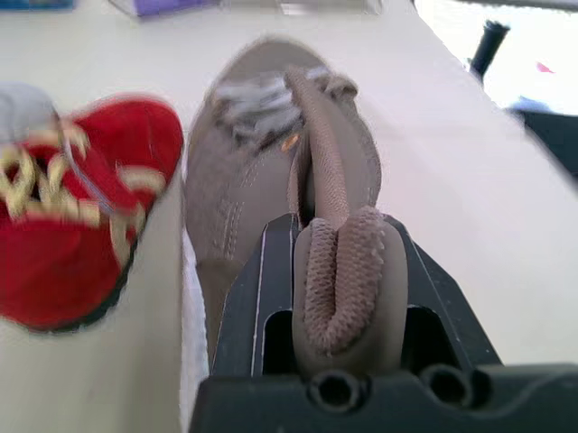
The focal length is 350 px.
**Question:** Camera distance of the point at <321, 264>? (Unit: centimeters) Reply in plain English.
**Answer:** I'd estimate 6.4 centimeters.

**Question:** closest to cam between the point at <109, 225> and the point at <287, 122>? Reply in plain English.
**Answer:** The point at <287, 122> sits closer.

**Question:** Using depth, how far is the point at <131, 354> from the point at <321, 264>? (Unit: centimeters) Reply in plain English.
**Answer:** 12.2 centimeters or so.

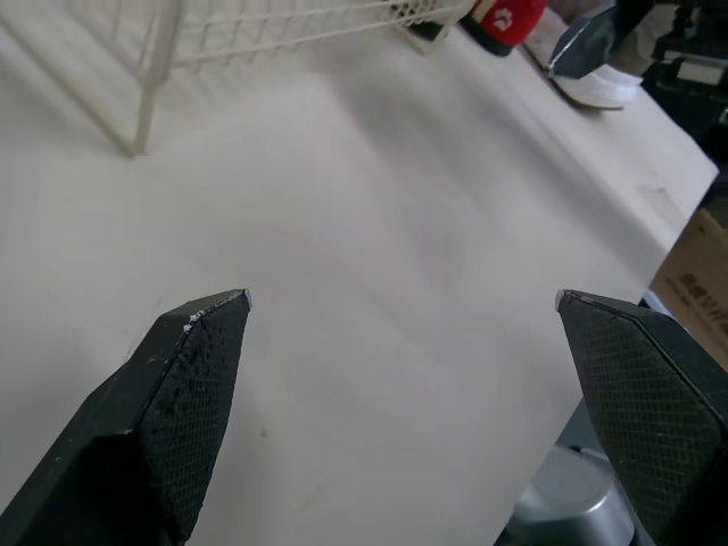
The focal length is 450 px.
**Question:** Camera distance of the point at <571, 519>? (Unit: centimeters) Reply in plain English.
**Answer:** I'd estimate 31.3 centimeters.

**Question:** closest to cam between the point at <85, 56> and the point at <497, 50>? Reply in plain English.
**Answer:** The point at <85, 56> sits closer.

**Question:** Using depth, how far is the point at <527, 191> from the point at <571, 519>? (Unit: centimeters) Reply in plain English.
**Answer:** 23.2 centimeters or so.

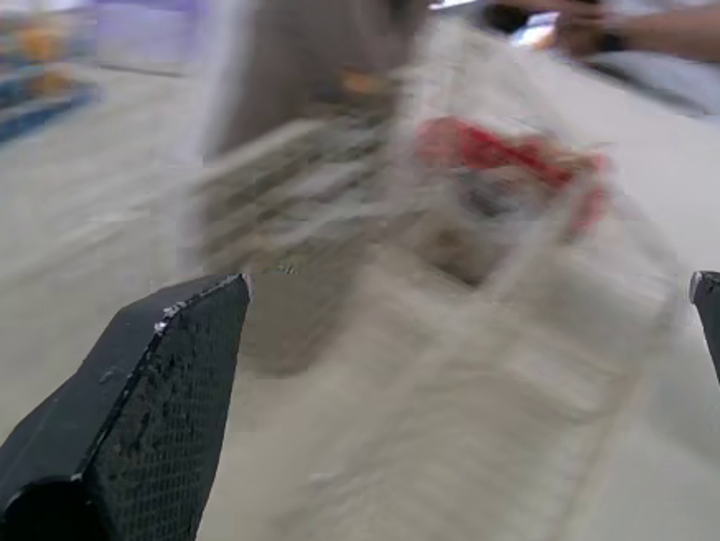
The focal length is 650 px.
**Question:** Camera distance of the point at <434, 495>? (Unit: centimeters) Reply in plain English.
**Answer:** I'd estimate 32.4 centimeters.

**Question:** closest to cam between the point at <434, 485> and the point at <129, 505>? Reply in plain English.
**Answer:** The point at <129, 505> sits closer.

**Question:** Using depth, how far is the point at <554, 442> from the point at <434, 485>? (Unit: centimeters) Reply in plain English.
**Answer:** 7.5 centimeters or so.

